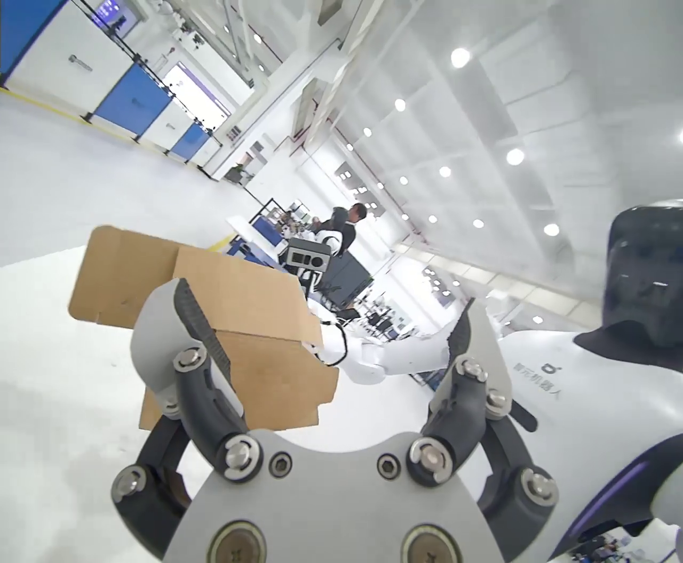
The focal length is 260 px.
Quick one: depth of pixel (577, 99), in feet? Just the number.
17.2
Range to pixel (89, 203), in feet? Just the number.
6.4
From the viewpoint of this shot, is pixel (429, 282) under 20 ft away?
no
